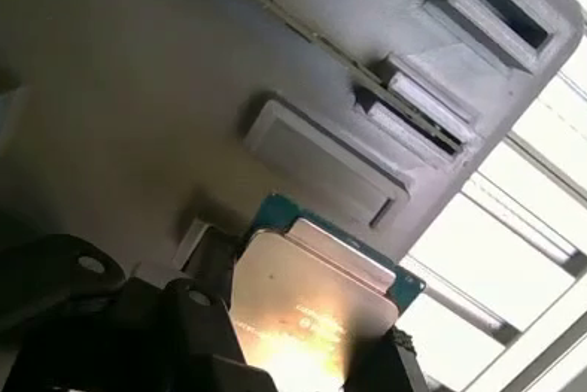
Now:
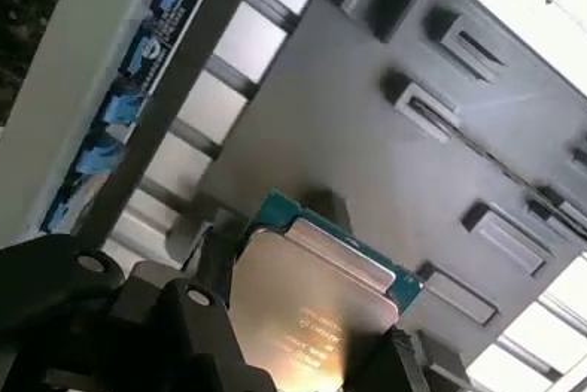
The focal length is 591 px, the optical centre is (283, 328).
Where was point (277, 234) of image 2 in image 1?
moved
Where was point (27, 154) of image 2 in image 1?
out of view
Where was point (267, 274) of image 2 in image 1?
moved
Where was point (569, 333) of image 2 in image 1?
[462, 328]
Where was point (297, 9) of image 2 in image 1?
out of view
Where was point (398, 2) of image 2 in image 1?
out of view
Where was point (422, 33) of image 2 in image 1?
out of view
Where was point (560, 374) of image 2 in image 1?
out of view
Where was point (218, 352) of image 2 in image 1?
on the gripper
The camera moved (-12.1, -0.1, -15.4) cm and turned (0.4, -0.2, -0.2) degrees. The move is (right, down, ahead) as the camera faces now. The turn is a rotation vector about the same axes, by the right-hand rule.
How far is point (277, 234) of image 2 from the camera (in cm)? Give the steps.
Same point in image 1: it moved, so can't triangulate
Depth ≈ 13.2 cm
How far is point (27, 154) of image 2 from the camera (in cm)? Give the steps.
Same point in image 1: out of view, so can't triangulate
Depth ≈ 16.6 cm
